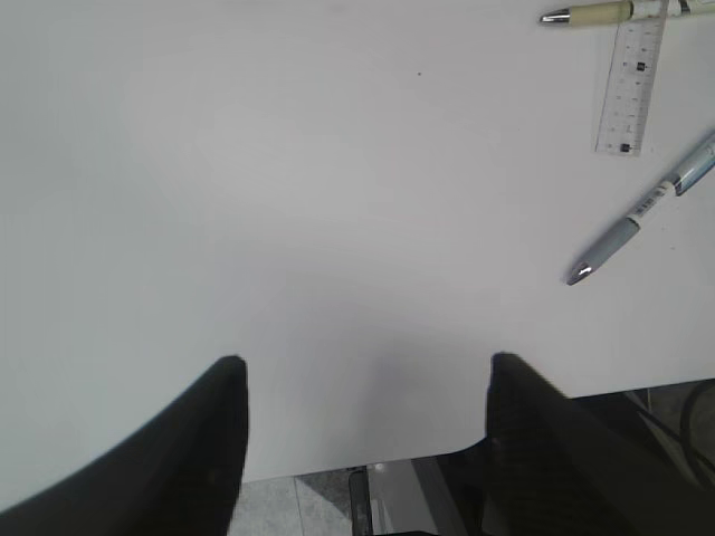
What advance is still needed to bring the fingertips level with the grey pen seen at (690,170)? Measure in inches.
About 9.7 in.
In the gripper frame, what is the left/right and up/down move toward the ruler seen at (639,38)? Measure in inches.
The gripper should go 6.8 in to the right and 2.8 in up.
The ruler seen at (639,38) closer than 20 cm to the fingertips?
No.
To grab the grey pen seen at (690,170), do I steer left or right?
I'd say right.
